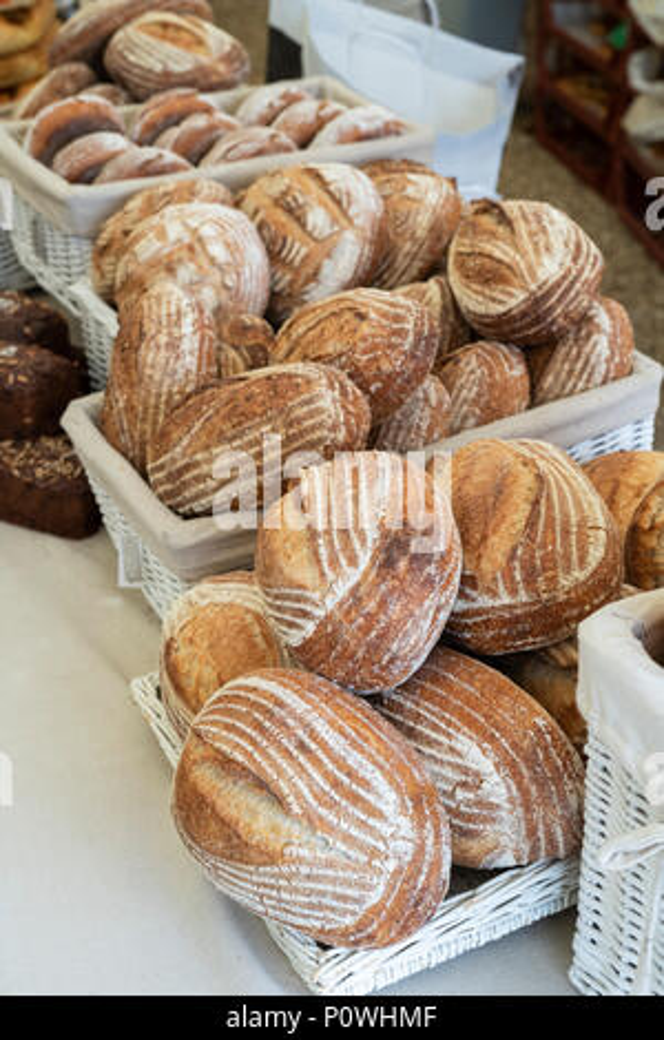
the round bread loaf seen at (313,810) range from camera (centimeters)	138
the white wicker basket seen at (437,937) range from camera (centimeters)	147
the point at (408,260) range from camera (centimeters)	211
the point at (538,886) range from camera (centimeters)	151
the point at (293,401) range from camera (centimeters)	169
the point at (501,246) range from camera (centimeters)	191
the point at (293,401) to the round bread loaf seen at (313,810) dist (centimeters)	45
distance the white wicker basket seen at (437,937) to the point at (501,246) (centimeters)	76
